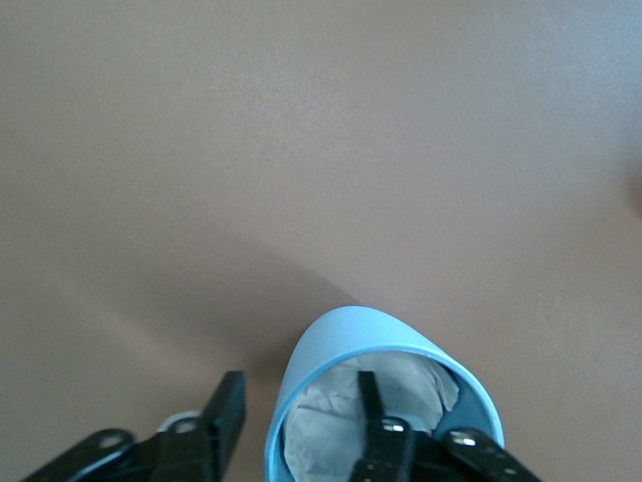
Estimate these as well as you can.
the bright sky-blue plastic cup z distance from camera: 16.1 cm
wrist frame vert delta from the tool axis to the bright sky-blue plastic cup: up 2.7 cm
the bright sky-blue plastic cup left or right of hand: right
